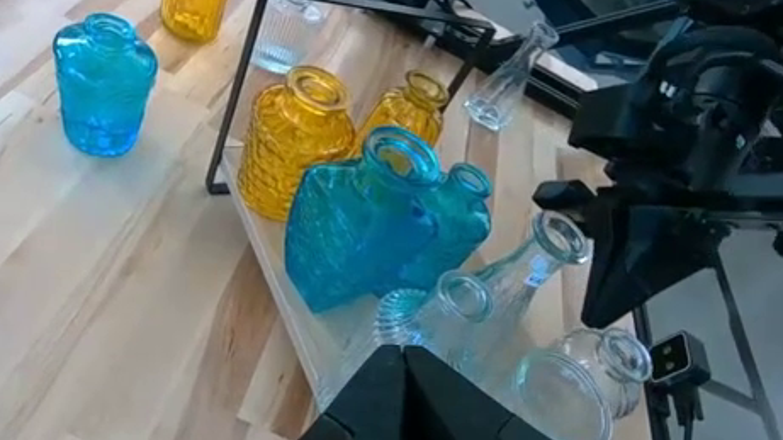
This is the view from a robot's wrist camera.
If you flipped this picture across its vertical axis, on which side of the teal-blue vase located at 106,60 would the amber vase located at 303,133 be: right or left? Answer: Left.
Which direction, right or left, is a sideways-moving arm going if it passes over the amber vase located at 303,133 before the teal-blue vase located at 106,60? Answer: Left.
